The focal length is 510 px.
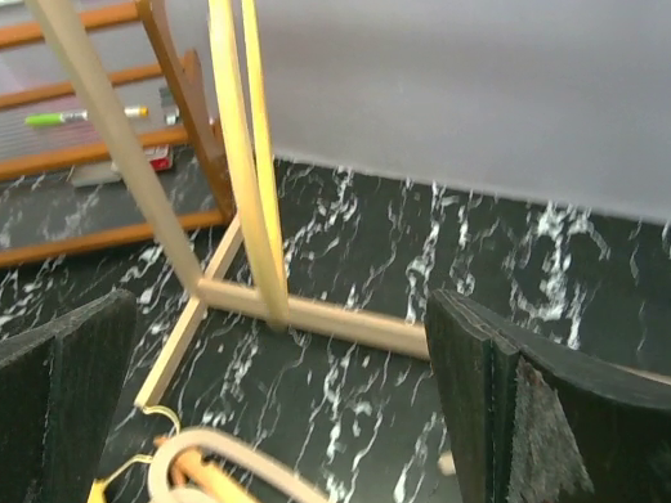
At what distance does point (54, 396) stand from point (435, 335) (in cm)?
9.5

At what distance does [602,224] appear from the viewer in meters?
0.596

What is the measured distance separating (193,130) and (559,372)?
477 mm

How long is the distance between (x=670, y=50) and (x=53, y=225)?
726 mm

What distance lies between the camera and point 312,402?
1.643 ft

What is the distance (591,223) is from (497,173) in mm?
120

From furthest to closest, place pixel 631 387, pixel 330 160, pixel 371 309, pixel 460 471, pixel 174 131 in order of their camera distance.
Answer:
pixel 330 160, pixel 371 309, pixel 174 131, pixel 460 471, pixel 631 387

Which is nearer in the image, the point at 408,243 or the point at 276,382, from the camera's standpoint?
the point at 276,382

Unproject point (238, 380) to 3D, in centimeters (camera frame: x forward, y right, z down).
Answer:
(51.9, -10.0, 13.2)

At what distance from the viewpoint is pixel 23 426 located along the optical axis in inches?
3.29

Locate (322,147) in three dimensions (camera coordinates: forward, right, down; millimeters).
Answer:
(680, -18, -141)

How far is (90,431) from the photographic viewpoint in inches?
4.41

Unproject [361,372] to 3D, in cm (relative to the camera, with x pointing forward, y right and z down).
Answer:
(51.5, 2.5, 12.2)

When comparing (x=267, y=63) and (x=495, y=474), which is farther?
(x=267, y=63)

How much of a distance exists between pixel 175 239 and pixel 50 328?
389 millimetres

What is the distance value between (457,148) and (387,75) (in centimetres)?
12.4

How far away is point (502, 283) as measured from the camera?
22.10 inches

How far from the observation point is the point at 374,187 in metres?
0.660

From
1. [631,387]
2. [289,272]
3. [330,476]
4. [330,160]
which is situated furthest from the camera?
[330,160]

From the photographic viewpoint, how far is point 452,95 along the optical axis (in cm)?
56.3

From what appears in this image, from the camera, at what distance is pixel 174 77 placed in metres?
0.450

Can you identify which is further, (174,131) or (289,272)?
(289,272)

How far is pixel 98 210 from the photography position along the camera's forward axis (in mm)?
673
